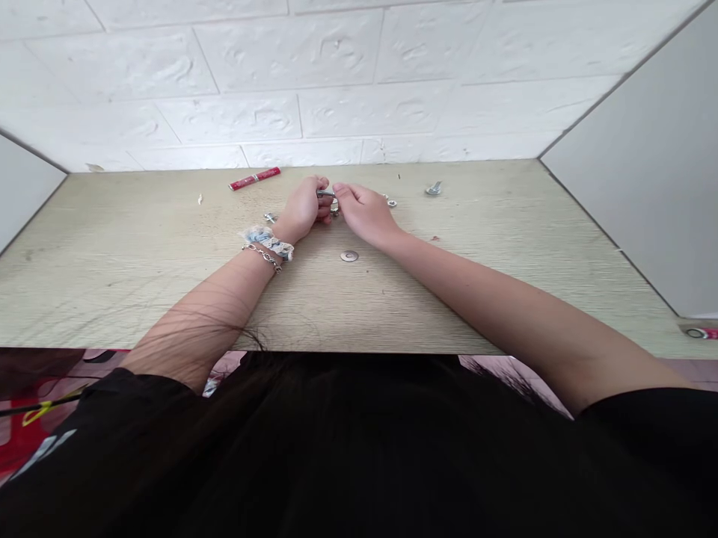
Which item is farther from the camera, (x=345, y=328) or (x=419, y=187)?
(x=419, y=187)

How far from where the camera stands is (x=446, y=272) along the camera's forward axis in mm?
264

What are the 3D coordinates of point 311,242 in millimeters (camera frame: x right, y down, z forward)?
(-66, -48, 323)

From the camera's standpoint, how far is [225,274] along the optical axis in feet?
0.730

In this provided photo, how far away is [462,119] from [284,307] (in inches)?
17.01

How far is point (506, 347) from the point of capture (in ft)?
0.841

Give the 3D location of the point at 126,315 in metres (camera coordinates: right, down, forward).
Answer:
(-0.282, 0.075, 0.238)

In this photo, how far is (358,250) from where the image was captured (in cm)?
32.5

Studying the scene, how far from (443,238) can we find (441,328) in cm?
15.9

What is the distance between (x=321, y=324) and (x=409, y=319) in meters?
0.098

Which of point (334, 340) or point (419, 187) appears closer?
point (334, 340)

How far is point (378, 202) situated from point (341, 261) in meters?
0.103

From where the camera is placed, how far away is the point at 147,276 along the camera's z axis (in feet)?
0.880

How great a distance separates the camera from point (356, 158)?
0.425 m

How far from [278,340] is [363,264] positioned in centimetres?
15.9

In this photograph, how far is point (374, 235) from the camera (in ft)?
0.952

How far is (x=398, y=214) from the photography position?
1.216ft

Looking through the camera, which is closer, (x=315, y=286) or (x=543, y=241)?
(x=315, y=286)

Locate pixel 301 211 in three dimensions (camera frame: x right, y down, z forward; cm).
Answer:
(-6.8, -9.0, 27.4)

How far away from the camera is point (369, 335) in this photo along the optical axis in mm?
262

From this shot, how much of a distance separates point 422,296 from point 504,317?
0.264ft

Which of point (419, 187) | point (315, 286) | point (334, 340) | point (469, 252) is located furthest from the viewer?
point (419, 187)

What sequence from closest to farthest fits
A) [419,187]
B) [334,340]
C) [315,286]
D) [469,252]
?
1. [334,340]
2. [315,286]
3. [469,252]
4. [419,187]
